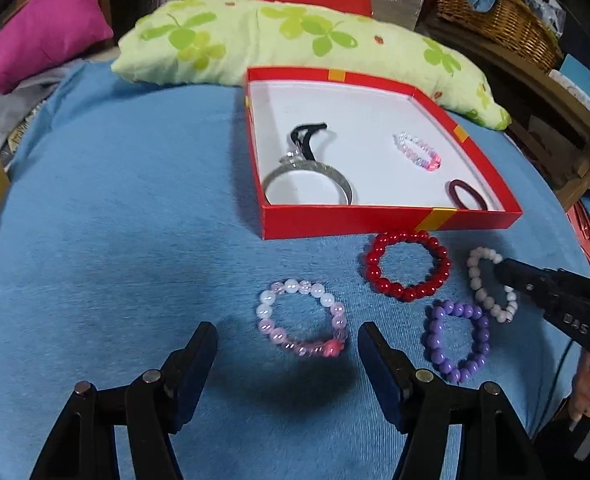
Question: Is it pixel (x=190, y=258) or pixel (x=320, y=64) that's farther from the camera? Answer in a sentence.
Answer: Of pixel (x=190, y=258) and pixel (x=320, y=64), the more distant from the viewpoint is pixel (x=320, y=64).

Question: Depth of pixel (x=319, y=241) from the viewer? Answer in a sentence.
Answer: In this image, the depth of pixel (x=319, y=241) is roughly 6.4 inches.

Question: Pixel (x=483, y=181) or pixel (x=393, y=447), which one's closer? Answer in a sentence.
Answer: Of pixel (x=393, y=447) and pixel (x=483, y=181), nearest the camera position is pixel (x=393, y=447).

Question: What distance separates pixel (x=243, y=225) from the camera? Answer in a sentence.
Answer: Seen from the camera, pixel (x=243, y=225) lies at a depth of 6.4 inches.

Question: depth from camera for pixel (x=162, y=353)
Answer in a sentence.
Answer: Pixel (x=162, y=353) is at a depth of 4.3 inches.

